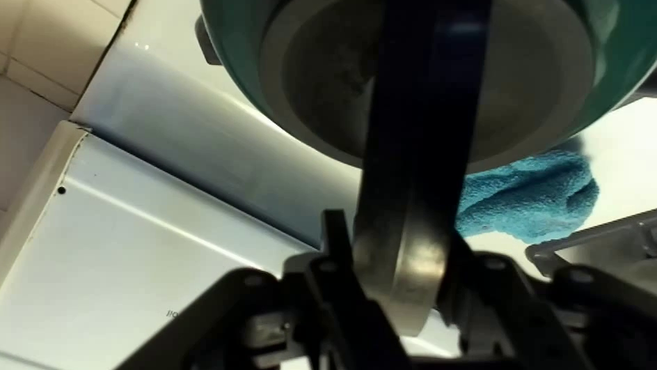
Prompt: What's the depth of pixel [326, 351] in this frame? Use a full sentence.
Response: The photo places pixel [326, 351] at a depth of 10.3 centimetres.

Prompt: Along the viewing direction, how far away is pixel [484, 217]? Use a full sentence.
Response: Seen from the camera, pixel [484, 217] lies at a depth of 42.0 centimetres.

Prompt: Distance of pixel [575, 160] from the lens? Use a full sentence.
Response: In this image, the depth of pixel [575, 160] is roughly 38.6 centimetres.

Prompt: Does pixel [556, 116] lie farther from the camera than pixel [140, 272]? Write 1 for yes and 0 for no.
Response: 0

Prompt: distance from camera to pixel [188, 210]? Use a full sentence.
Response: Pixel [188, 210] has a depth from the camera of 35.4 centimetres.

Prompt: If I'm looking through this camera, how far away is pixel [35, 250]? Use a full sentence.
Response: The depth of pixel [35, 250] is 29.8 centimetres.

